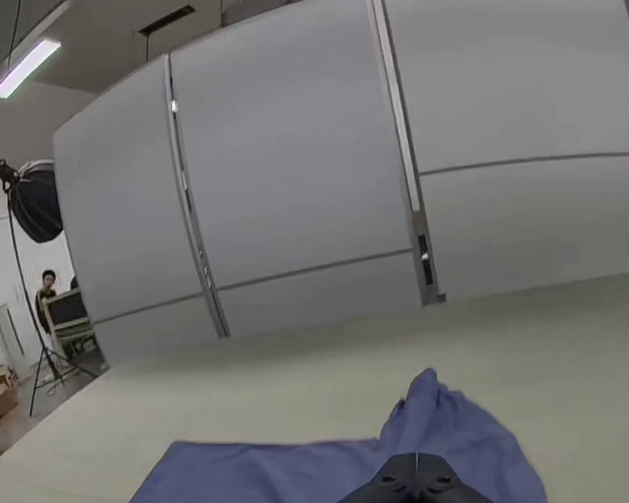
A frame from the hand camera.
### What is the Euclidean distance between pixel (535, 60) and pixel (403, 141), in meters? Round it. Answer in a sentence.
The distance separating pixel (535, 60) and pixel (403, 141) is roughly 0.7m.

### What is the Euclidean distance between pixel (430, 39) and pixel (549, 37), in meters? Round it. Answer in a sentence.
The distance separating pixel (430, 39) and pixel (549, 37) is roughly 0.5m.

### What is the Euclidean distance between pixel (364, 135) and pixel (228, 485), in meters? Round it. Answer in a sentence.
The distance separating pixel (364, 135) and pixel (228, 485) is roughly 1.3m.

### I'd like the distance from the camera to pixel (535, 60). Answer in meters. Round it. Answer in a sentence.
Seen from the camera, pixel (535, 60) lies at a depth of 1.2m.

